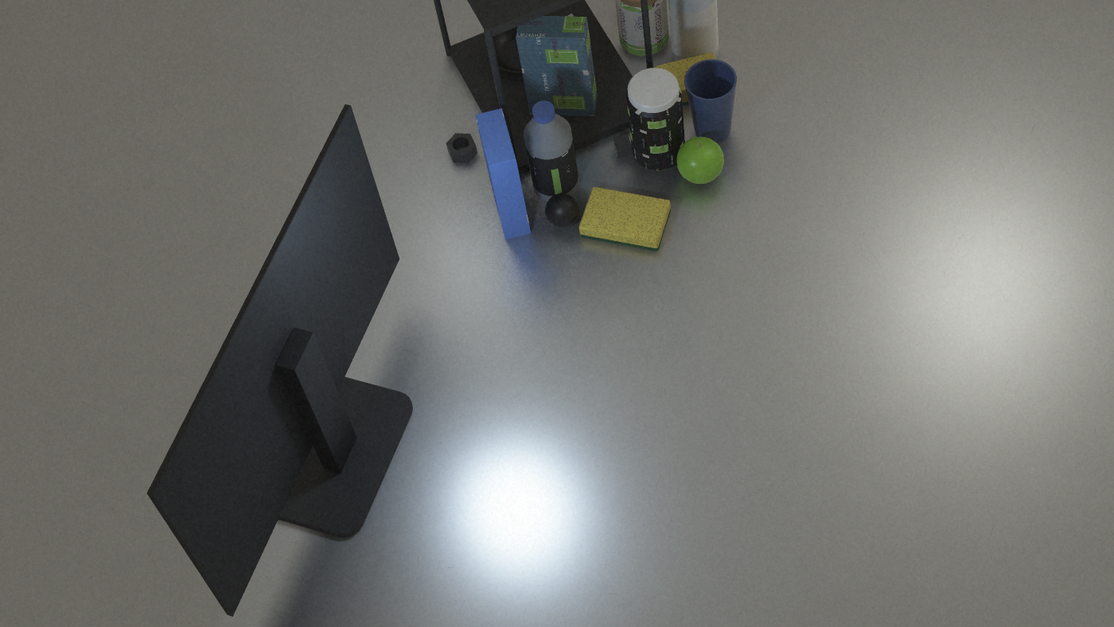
Question: Guess how far the box seen at column 558, row 64 is from the lens.
Answer: 2.55 m

Question: The jar seen at column 655, row 118 is how far from the camera?
Answer: 2.49 m

Question: Quick one: depth of the monitor seen at column 287, row 383?
Answer: 2.19 m

Question: distance camera the bottle seen at column 551, row 153
Answer: 2.49 m

